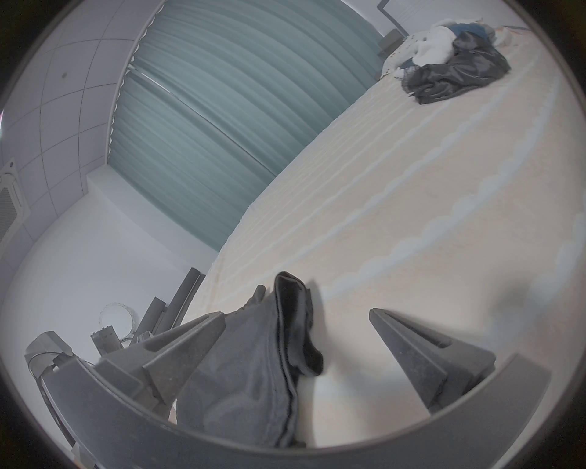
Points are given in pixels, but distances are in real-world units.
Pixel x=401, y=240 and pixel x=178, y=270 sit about 282.9 cm from each other.
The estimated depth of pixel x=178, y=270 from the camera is 213.9 cm.
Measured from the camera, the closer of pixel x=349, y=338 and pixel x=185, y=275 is pixel x=349, y=338.
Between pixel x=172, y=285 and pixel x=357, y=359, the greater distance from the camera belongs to pixel x=172, y=285.
